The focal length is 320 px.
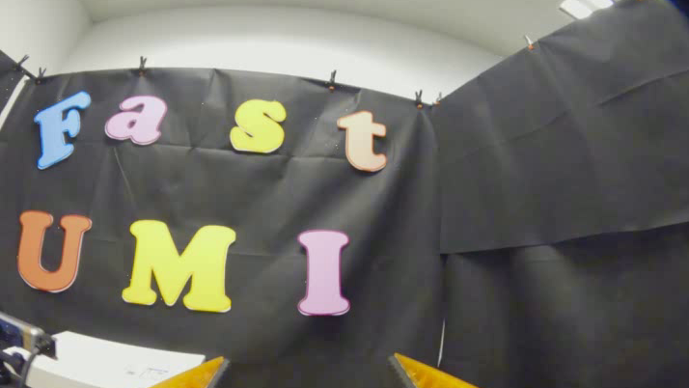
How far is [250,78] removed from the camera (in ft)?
3.808

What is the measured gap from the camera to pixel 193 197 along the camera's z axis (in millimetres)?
916

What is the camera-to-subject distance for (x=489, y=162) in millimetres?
943

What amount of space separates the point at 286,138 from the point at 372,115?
0.380 meters

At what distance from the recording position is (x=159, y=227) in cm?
85.2

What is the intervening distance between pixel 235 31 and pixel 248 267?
1.684 meters

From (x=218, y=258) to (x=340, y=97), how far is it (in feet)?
2.842

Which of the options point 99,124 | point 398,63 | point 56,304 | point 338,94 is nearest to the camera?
point 56,304

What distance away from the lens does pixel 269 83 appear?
117.6 centimetres

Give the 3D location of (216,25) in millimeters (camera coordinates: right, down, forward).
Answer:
(-759, -1304, 1642)

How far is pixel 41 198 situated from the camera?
0.709m

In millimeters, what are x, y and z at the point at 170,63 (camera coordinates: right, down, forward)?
(-726, -699, 1111)

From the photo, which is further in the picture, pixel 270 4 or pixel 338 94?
pixel 270 4

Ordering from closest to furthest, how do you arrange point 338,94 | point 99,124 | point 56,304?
point 56,304, point 99,124, point 338,94

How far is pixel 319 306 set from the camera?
0.892 m

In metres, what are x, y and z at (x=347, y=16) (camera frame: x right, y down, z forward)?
(0.088, -1.521, 1.986)

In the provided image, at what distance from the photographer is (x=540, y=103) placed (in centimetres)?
77.4

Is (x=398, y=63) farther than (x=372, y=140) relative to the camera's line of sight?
Yes

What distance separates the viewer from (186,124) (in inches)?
39.53

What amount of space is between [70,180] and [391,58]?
6.243 feet

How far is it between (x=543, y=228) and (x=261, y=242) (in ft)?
2.718

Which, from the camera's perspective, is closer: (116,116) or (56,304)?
(56,304)

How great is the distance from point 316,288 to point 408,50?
1897 millimetres
